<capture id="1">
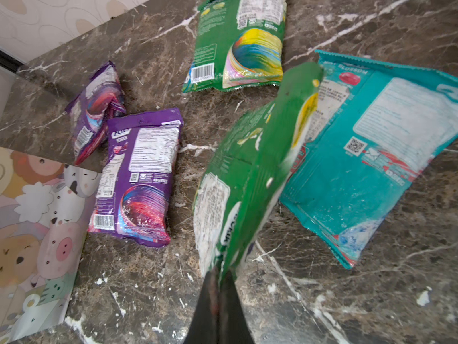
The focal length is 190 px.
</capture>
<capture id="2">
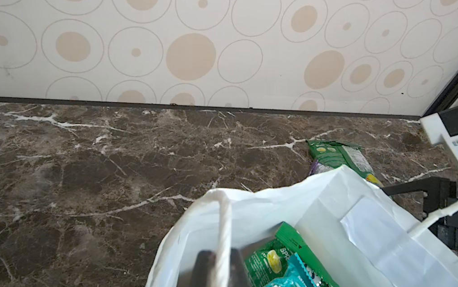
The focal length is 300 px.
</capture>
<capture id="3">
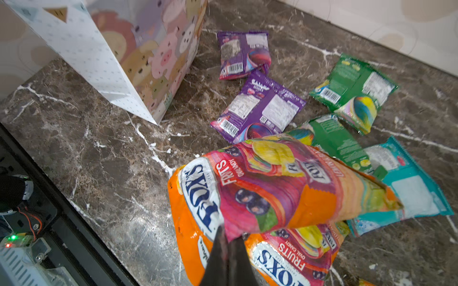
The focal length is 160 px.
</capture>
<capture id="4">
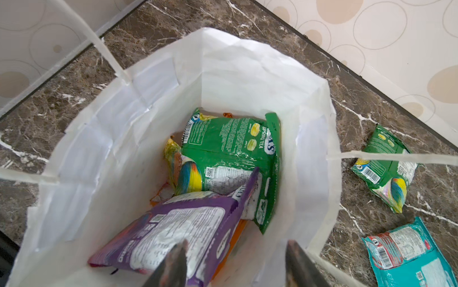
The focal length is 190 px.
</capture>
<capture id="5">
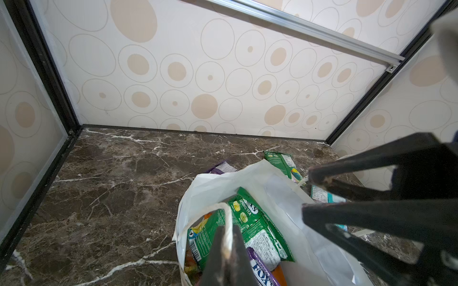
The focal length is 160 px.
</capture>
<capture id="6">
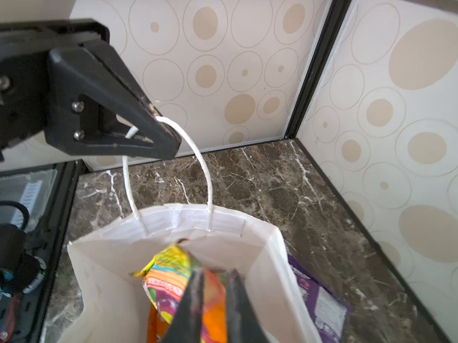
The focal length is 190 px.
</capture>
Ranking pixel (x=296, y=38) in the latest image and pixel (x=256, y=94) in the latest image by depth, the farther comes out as pixel (x=256, y=94) in the latest image.
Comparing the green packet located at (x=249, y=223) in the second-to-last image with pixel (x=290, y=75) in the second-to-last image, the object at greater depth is pixel (x=290, y=75) in the second-to-last image.
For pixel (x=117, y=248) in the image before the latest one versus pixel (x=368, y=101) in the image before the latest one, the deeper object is pixel (x=368, y=101) in the image before the latest one.
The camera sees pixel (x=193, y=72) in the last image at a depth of 49.5 centimetres.
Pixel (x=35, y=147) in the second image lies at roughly 48.2 centimetres from the camera.
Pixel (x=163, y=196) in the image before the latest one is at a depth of 44.4 centimetres.
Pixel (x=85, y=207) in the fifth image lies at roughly 37.4 centimetres from the camera.
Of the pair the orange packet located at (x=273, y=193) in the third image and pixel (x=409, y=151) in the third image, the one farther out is pixel (x=409, y=151) in the third image.
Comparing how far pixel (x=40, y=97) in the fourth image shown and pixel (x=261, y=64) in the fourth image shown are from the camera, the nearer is pixel (x=261, y=64) in the fourth image shown.
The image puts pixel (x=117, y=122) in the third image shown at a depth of 37.0 centimetres.
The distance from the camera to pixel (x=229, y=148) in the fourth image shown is 24.0 centimetres.
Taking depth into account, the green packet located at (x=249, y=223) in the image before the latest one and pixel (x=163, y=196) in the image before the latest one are 27.5 centimetres apart.
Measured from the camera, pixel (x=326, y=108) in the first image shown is 17.7 centimetres away.
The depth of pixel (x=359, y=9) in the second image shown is 62.8 centimetres.
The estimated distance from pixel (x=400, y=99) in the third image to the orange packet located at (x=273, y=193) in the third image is 46.1 centimetres.
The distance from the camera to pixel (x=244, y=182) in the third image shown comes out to 10.4 centimetres.
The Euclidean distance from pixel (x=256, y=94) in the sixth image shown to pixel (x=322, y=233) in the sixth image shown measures 41.2 centimetres.
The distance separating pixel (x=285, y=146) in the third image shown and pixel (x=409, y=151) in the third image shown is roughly 36.4 centimetres.
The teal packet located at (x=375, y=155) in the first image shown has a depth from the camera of 15.6 centimetres.
